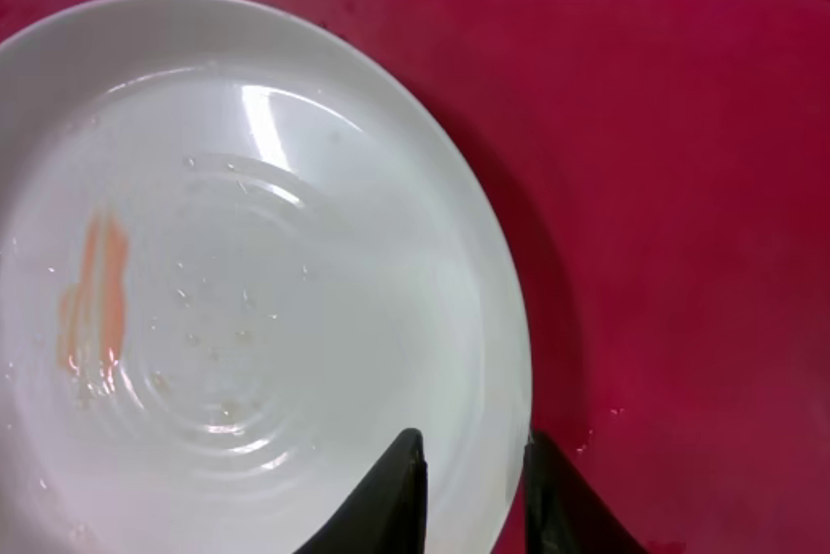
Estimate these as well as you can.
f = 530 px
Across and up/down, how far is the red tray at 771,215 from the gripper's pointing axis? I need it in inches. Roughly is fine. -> right 3 inches, up 1 inch
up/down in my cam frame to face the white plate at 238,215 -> up
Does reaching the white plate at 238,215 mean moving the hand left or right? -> left
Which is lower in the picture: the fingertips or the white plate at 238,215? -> the fingertips
